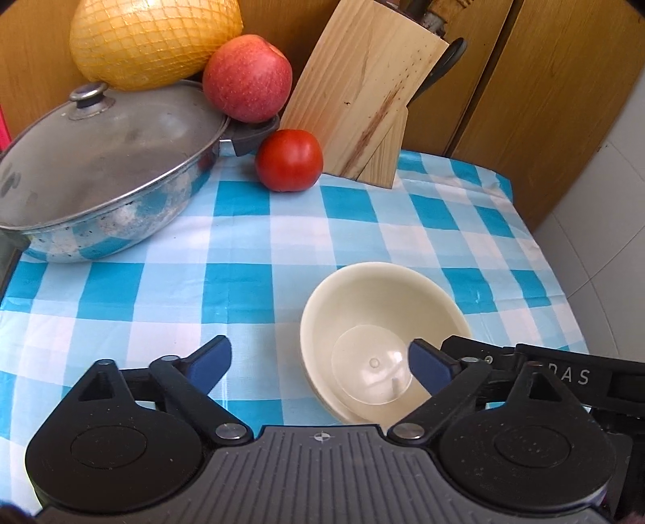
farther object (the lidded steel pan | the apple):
lidded steel pan
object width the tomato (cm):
7
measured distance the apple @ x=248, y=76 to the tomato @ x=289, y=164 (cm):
10
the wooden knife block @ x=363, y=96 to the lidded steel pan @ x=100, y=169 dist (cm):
30
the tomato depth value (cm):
27
